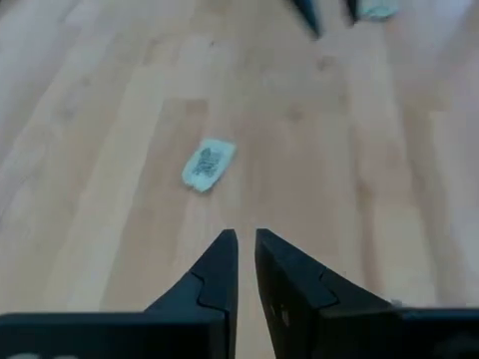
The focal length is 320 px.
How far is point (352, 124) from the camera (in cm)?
30.5
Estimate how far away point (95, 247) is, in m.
0.254
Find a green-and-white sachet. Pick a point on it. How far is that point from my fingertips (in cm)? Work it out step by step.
Where the fingertips would meet: pixel (243, 239), depth ≈ 11.0 cm
Green-and-white sachet: pixel (209, 164), depth ≈ 28.8 cm
Forward = object depth - fingertip depth = 28.8 - 11.0 = 17.8 cm
Right of the fingertips ≈ -1.4 cm
Down from the fingertips ≈ -3.6 cm
Distance = √(forward² + right² + down²) = √(17.8² + (-1.4)² + (-3.6)²) = 18.2 cm
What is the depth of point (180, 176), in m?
0.286
